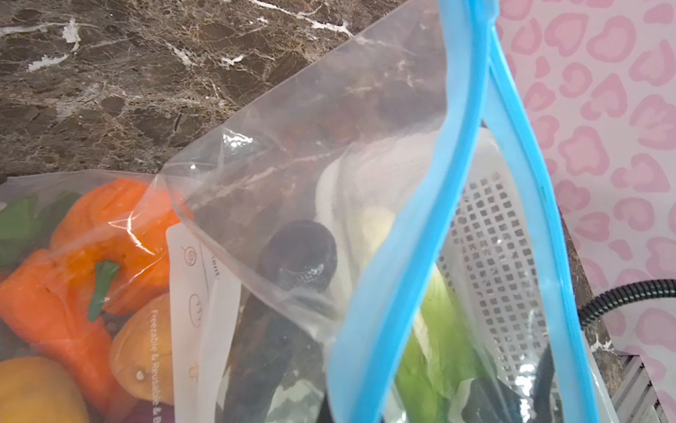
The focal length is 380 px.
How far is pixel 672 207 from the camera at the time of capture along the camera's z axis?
0.609m

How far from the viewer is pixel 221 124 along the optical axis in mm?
351

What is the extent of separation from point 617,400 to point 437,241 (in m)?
0.720

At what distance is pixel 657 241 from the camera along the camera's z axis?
63.7cm

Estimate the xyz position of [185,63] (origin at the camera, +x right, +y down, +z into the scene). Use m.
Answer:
(-0.144, -0.132, 0.350)

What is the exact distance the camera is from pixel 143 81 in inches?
12.82

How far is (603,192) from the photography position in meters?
0.681

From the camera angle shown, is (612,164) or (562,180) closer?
(612,164)

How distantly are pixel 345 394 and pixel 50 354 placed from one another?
0.206 m

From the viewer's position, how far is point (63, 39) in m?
0.299

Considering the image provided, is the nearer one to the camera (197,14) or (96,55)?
(96,55)

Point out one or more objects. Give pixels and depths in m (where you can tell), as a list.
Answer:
- orange round fruit [114, 222]
- smaller potato [142, 349]
- orange carrot [50, 308]: 0.221 m
- dark cucumber [271, 337]

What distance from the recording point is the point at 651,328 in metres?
0.671

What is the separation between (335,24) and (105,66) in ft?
0.900

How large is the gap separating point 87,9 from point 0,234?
0.186 m

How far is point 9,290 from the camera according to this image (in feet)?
0.744

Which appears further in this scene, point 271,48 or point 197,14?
point 271,48

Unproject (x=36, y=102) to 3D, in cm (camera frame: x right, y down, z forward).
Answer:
(-22.4, -7.7, 28.0)
